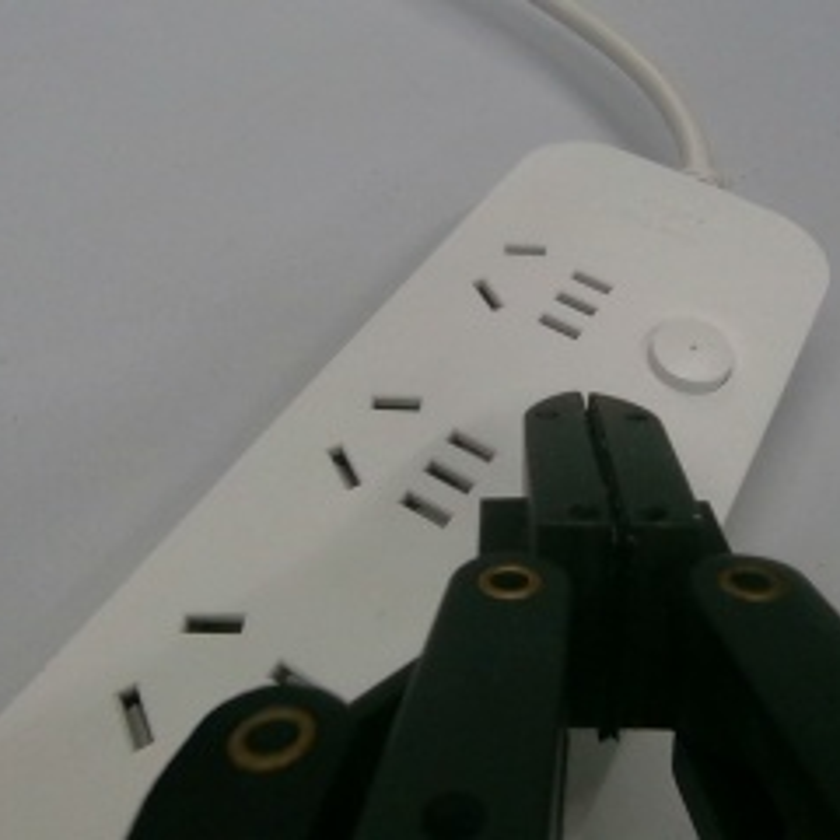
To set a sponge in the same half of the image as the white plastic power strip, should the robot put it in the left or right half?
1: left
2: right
2
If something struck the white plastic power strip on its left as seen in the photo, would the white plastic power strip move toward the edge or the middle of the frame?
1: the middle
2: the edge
2
